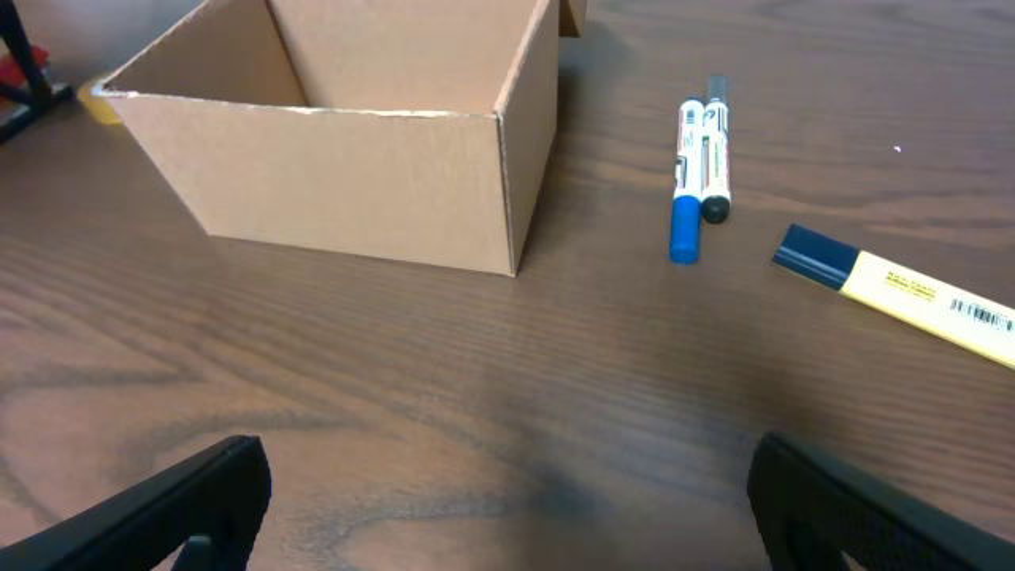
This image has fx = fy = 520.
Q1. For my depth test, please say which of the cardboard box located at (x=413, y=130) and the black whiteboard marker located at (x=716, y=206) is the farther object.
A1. The black whiteboard marker.

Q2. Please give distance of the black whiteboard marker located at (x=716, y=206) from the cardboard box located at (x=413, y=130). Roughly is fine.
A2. 168 mm.

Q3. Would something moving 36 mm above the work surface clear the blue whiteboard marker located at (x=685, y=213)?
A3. Yes.

